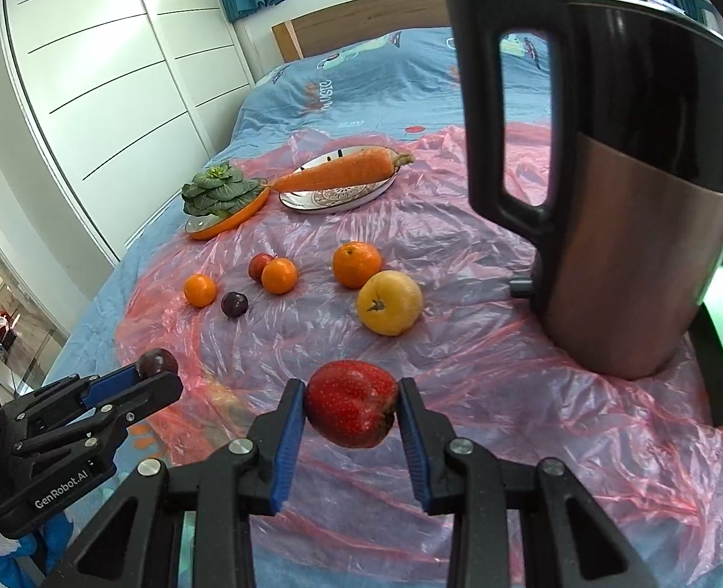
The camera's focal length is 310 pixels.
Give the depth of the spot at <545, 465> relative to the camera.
6.5 cm
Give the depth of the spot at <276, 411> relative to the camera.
9.4 cm
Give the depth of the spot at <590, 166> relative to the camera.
12.1 cm
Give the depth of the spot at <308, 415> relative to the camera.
10.8 cm
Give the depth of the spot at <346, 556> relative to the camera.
13.6 cm
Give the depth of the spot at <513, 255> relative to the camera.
26.1 cm
